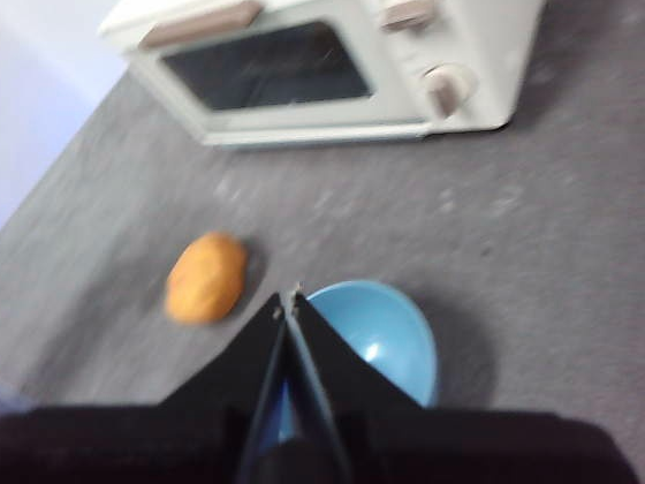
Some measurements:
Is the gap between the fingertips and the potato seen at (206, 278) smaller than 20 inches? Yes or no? Yes.
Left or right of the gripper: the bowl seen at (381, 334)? Right.
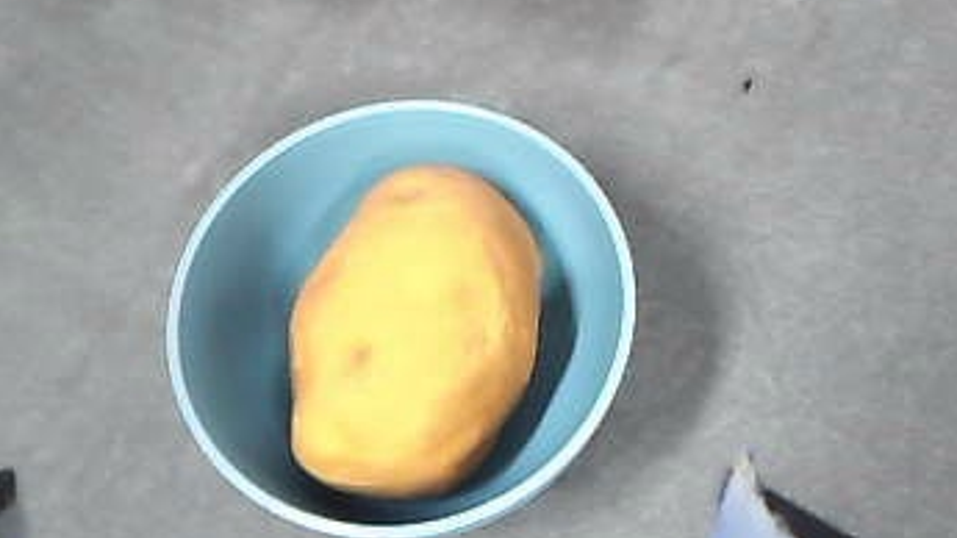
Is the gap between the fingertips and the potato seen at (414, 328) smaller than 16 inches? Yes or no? Yes.
